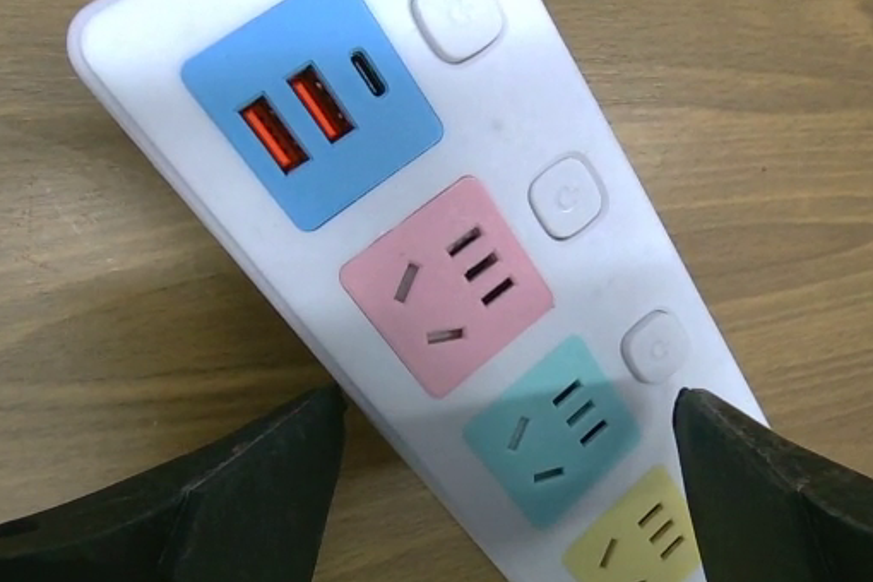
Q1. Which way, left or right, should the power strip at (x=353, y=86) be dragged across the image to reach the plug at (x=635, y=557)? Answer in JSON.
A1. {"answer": "right"}

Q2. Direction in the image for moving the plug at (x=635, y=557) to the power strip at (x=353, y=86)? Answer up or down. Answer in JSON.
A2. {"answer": "up"}

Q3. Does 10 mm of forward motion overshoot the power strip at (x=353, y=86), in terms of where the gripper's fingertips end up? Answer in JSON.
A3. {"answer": false}

